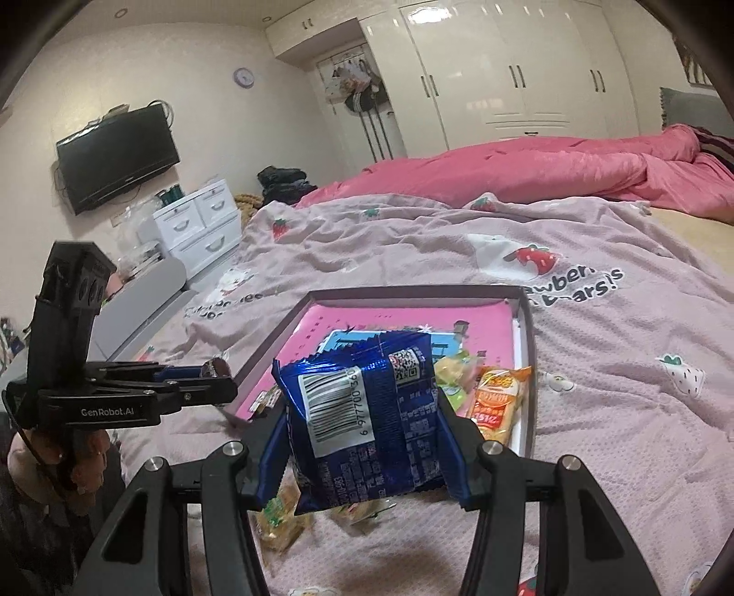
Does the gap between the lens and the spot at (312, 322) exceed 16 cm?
yes

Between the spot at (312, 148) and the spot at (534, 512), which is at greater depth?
spot at (312, 148)

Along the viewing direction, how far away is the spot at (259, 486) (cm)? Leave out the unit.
6.5

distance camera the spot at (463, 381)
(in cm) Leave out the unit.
21.6

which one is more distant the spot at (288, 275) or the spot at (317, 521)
spot at (288, 275)

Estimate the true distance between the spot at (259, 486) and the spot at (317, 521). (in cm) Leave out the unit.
15.6

